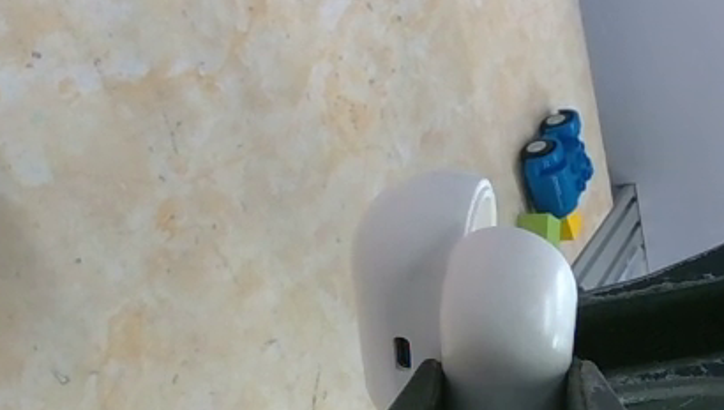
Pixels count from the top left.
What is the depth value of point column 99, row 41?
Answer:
approx. 0.302 m
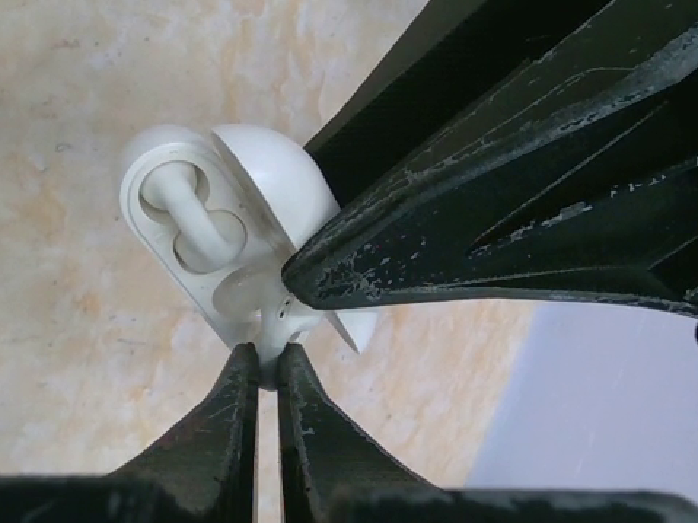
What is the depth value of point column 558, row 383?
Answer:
approx. 0.670 m
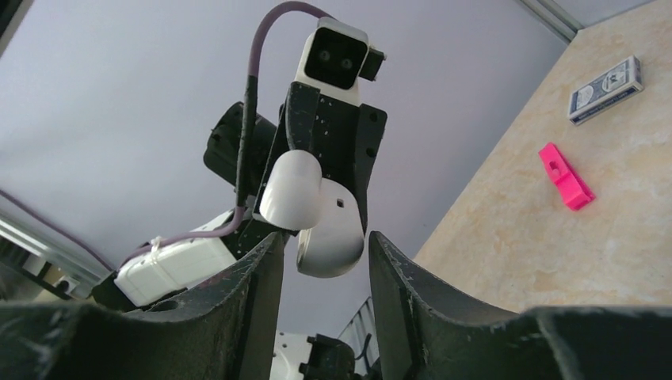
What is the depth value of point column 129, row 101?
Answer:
approx. 0.696 m
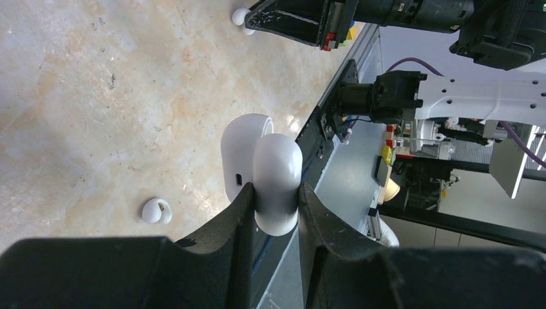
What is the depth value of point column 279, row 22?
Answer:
approx. 0.285 m
